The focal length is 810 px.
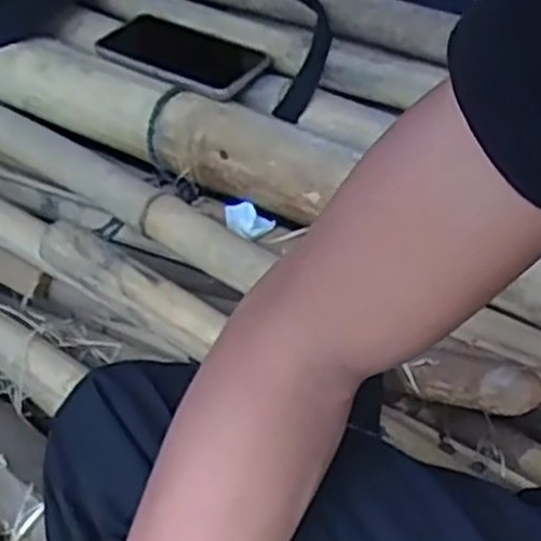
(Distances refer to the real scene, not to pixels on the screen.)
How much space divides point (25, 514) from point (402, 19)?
0.492 metres

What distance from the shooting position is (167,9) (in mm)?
852

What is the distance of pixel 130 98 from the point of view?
2.601 ft

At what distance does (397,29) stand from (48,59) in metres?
0.334

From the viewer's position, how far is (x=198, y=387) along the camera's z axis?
365mm

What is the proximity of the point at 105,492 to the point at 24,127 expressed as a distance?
19.42 inches

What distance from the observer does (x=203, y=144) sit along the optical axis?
740 mm

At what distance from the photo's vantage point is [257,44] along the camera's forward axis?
78.9 centimetres

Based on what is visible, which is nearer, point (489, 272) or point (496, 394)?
point (489, 272)

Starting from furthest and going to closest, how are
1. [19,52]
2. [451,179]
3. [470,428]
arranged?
[19,52], [470,428], [451,179]

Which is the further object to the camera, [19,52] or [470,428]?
[19,52]

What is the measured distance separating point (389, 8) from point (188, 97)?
198 millimetres

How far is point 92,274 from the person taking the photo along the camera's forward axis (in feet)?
2.204

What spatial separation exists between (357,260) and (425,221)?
3.4 cm

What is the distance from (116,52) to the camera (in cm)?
80.7

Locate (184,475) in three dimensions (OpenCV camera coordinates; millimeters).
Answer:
(-35, 86, 341)

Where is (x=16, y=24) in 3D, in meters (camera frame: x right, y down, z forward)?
(-0.244, -0.238, 0.840)

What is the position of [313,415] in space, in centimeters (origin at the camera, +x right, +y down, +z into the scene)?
(1.9, 6.4, 35.7)

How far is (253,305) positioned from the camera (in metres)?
0.369

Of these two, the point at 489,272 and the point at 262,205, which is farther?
the point at 262,205

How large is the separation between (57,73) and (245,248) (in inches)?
10.98

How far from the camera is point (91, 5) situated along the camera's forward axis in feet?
2.868

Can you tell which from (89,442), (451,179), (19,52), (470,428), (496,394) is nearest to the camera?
(451,179)
